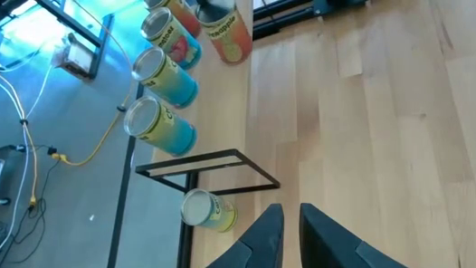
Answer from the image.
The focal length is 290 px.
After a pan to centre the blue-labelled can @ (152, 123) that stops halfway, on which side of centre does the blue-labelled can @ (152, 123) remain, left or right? left
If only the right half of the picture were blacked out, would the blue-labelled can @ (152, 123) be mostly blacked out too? no
